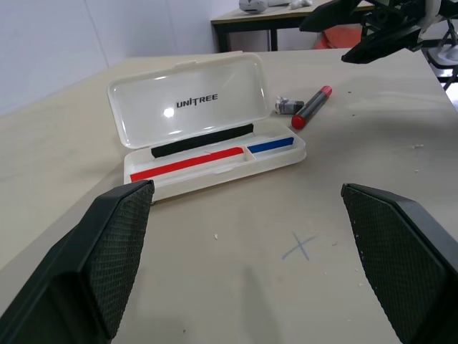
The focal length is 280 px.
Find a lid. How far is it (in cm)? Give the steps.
Pixel: (189, 99)
Edges: (114, 118), (265, 81)
Size in pixels = sqrt((265 - 114)^2 + (118 - 81)^2) = 155 px
True size ≈ 17.9 cm
Distance = focal length * true size / size in pixels = 280 * 17.9 / 155 = 32.3 cm
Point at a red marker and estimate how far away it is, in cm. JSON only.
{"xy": [304, 115], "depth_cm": 36.0}
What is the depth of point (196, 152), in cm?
33.1
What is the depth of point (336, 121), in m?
0.37
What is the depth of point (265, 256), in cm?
20.5
